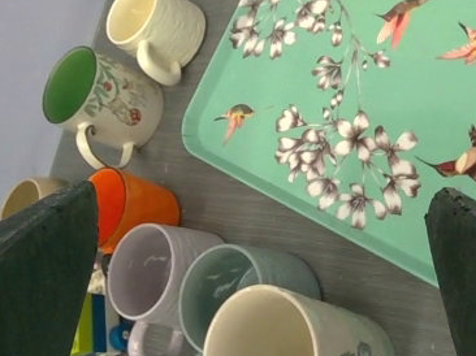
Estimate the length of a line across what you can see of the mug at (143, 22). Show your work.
Physical span ≈ 12.2 cm
Edge pixels: (112, 4), (194, 54)
Span in pixels = √((194 - 112)² + (54 - 4)²) = 96 px
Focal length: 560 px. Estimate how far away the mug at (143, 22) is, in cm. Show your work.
Depth = focal length × physical span / span in pixels = 560 × 12.2 / 96 = 71.2 cm
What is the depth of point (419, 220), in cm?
47.1
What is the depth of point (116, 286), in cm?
54.7
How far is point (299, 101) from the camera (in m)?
0.59
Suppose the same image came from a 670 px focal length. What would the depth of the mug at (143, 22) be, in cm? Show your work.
Depth = focal length × physical span / span in pixels = 670 × 12.2 / 96 = 85.1 cm
